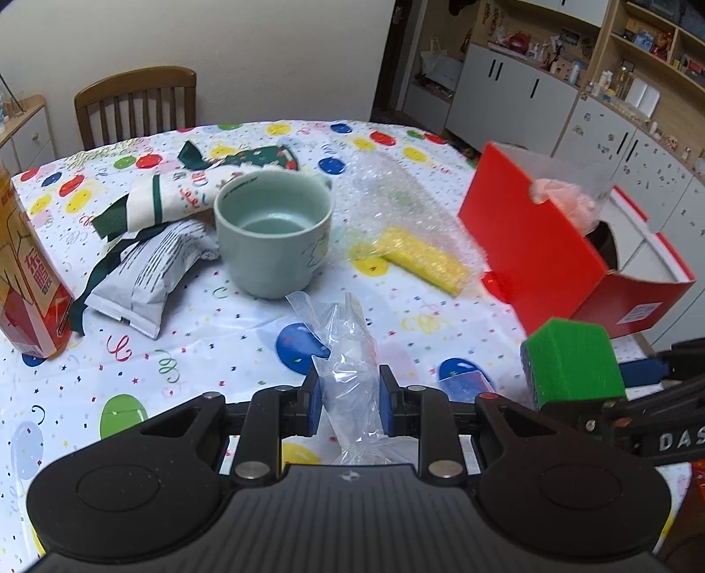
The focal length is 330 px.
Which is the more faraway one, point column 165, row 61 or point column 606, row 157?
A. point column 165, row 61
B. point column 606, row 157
B. point column 606, row 157

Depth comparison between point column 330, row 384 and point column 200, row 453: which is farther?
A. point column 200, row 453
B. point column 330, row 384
B. point column 330, row 384

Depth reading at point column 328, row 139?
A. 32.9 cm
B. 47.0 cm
B. 47.0 cm

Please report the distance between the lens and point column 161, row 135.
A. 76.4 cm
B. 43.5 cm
B. 43.5 cm

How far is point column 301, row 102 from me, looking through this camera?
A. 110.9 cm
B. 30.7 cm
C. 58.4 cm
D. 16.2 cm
A. 110.9 cm

